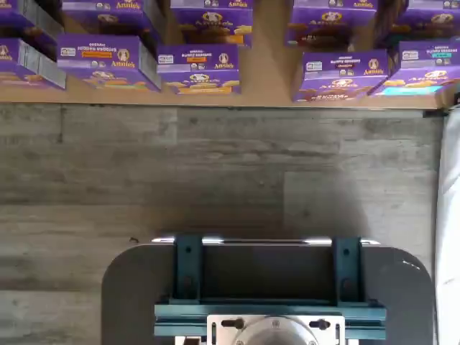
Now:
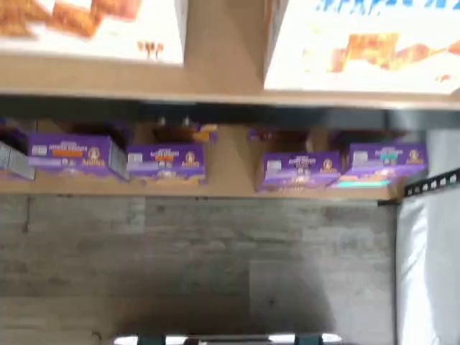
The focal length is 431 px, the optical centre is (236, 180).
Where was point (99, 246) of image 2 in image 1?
[133, 157]
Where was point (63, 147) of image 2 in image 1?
[92, 48]
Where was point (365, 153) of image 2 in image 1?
[415, 52]
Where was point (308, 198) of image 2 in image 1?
[348, 107]
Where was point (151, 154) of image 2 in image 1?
[182, 55]
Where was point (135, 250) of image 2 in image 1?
[169, 161]
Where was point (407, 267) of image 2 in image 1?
[451, 180]
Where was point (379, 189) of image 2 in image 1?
[426, 97]
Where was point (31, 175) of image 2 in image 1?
[62, 83]
